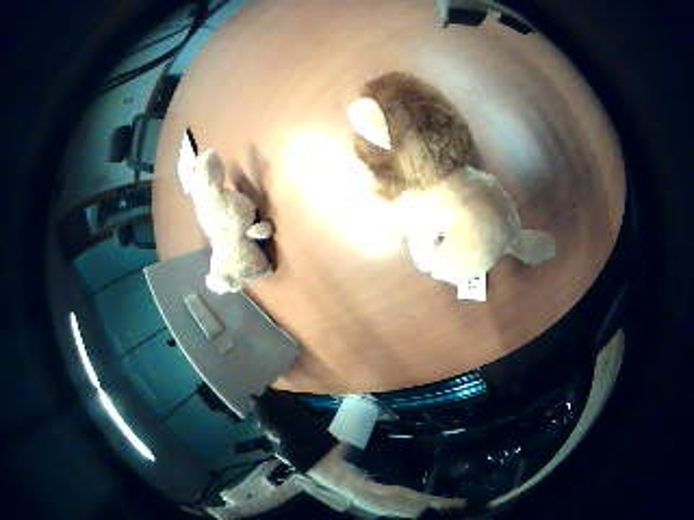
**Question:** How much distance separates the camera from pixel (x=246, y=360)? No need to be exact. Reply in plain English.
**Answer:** I'd say 21 centimetres.

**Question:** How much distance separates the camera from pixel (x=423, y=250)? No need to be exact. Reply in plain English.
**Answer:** I'd say 10 centimetres.

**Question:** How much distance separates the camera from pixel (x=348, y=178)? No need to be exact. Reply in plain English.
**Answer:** I'd say 15 centimetres.

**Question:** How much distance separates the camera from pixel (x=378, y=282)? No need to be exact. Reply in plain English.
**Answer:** I'd say 17 centimetres.

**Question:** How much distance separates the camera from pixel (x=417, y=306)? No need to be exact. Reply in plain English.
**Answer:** I'd say 16 centimetres.

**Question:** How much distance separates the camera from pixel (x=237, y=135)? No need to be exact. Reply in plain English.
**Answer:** I'd say 19 centimetres.

